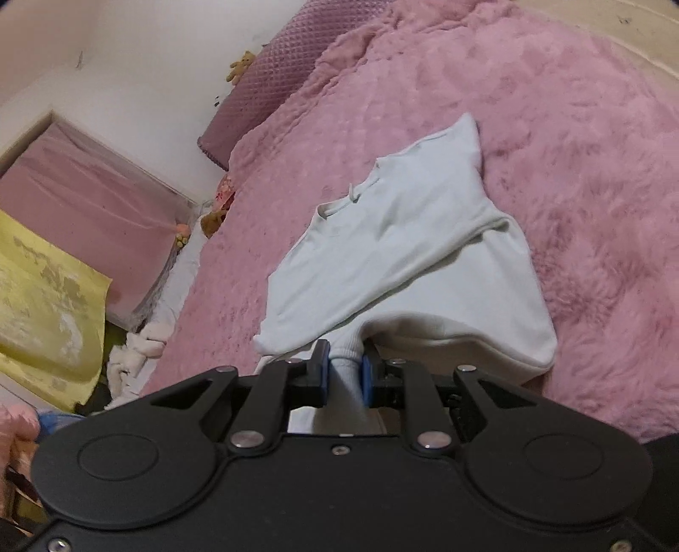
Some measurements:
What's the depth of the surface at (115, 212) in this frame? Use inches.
I'd estimate 64.3 inches.

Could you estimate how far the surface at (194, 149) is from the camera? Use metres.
About 2.237 metres from the camera.

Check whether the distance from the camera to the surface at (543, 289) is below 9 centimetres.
No

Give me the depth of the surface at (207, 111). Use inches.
Looks like 86.2 inches.

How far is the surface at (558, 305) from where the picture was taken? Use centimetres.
I'd say 18.2 centimetres.

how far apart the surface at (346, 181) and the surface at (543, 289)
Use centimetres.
Estimated: 49.3 centimetres.

